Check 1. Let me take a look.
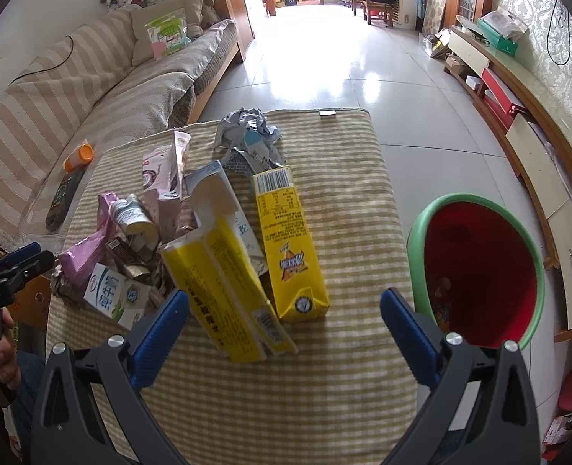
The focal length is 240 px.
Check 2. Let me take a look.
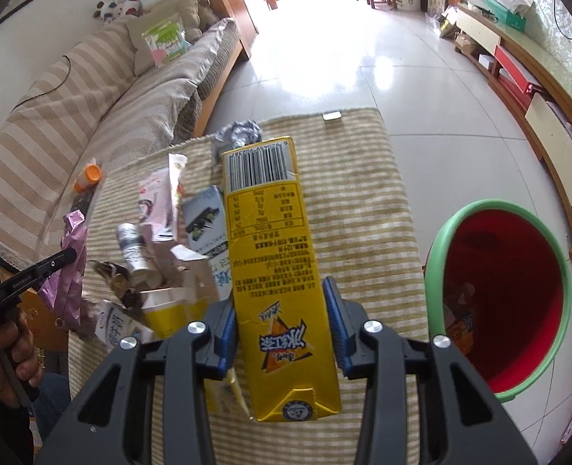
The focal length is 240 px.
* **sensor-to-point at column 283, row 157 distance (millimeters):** 107
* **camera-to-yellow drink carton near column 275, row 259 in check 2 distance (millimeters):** 94
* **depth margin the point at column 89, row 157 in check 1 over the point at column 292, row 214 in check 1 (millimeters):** 298
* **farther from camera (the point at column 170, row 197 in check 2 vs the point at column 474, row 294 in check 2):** point at column 474, row 294 in check 2
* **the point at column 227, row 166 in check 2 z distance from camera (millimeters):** 109
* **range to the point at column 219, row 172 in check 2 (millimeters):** 300
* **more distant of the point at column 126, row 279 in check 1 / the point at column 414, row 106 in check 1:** point at column 414, row 106 in check 1
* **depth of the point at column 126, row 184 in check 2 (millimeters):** 362
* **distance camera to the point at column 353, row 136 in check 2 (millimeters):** 264
